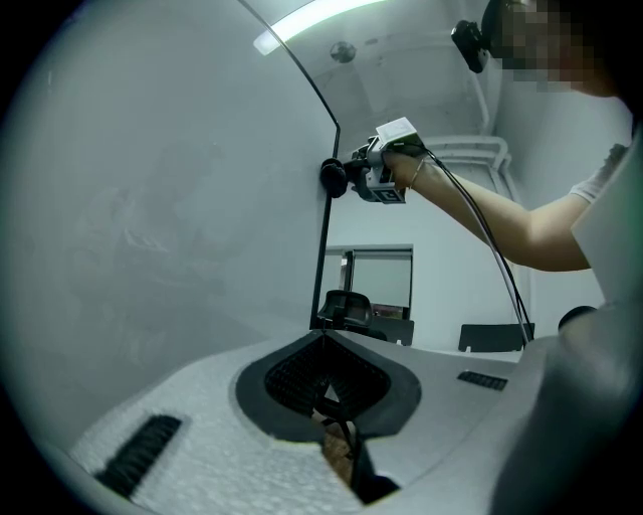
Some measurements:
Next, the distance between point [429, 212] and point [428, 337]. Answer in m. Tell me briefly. Estimated: 1.34 metres.
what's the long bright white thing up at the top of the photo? a ceiling light
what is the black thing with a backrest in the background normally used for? it's used for sitting on.
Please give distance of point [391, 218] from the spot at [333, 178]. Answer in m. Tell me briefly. ~1.62 metres
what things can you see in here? a person, a handheld device with cables, chairs, a ceiling light, a big pale panel
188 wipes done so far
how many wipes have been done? 188 wipes
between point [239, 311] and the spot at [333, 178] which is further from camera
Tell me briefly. The spot at [333, 178] is more distant.
